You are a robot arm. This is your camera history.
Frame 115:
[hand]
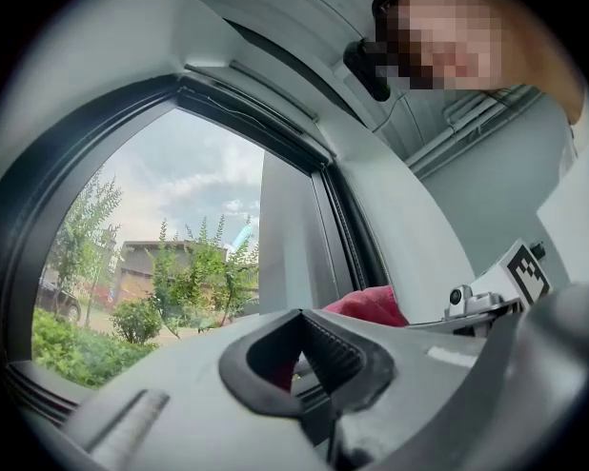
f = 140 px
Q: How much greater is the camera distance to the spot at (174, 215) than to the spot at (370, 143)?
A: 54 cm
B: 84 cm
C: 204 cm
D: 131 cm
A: D
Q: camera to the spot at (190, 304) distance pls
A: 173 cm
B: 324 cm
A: A
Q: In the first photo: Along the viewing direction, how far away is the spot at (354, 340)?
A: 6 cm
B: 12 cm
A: A
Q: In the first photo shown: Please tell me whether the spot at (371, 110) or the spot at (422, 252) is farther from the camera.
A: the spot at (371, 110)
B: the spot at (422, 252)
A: A
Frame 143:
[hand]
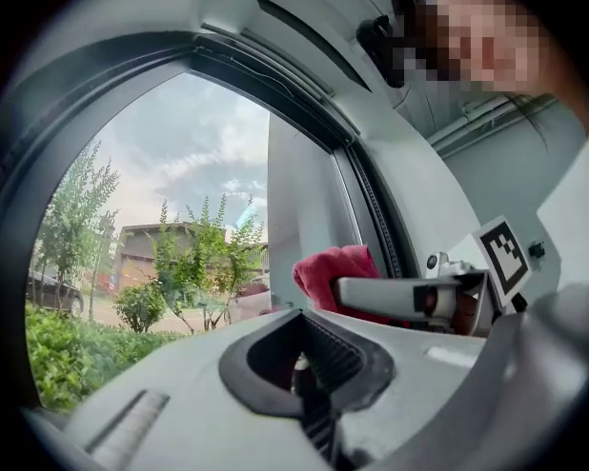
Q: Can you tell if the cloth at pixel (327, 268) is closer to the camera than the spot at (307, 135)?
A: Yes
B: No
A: A
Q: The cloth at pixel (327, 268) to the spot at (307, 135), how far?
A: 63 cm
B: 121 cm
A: A
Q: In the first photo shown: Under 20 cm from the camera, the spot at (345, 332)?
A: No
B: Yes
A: B
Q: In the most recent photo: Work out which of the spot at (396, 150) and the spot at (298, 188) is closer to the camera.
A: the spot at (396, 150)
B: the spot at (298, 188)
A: A
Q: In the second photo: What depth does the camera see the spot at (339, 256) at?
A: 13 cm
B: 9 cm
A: A
